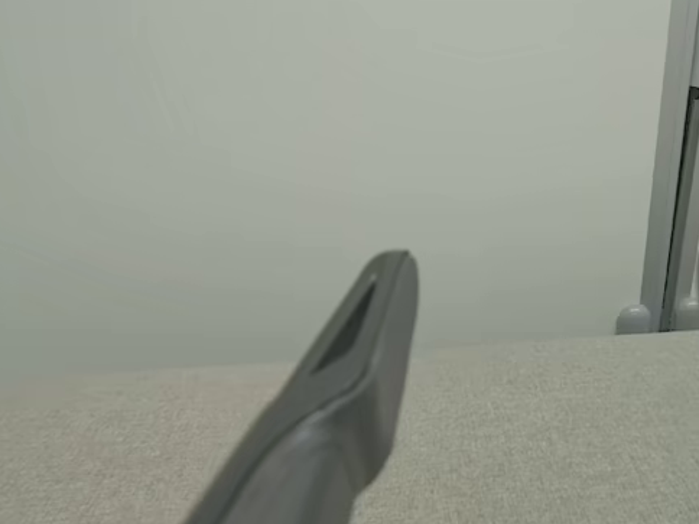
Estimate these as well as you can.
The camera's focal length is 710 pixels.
Question: Depth comparison between pixel (260, 312) and pixel (628, 0): which is farther?
Answer: pixel (260, 312)

Question: Tell me the distance from the camera to pixel (87, 400). Answer in centimeters. Just the number.
Answer: 49.1

Question: Where along the depth axis is pixel (338, 204), counting from the camera? Answer in centimeters. Just the number.
Answer: 73.5

Question: How far is pixel (662, 429) from where the picture was taken? Answer in centimeters. Just the number.
Answer: 36.6

Question: Distance of pixel (666, 134) from the lens? Answer in centimeters. Just the number.
Answer: 68.7

Question: What's the distance to pixel (163, 440) from the camera position? Answer in centimeters. Just the number.
Answer: 42.9

